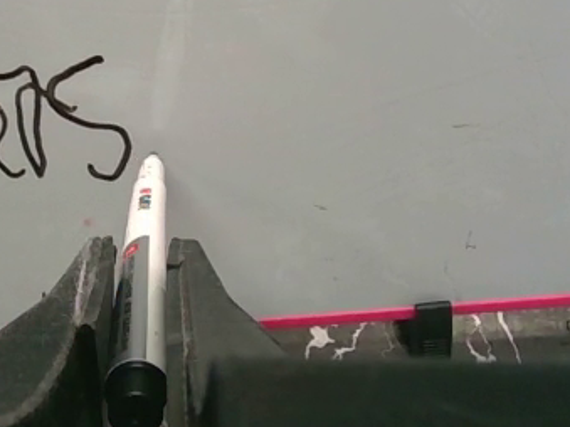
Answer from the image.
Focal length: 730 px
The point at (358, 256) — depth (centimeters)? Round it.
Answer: 27
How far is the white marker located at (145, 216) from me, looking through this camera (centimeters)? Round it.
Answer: 17
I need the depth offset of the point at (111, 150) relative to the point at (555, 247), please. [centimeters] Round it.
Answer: -4
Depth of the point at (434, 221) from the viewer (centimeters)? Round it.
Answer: 26
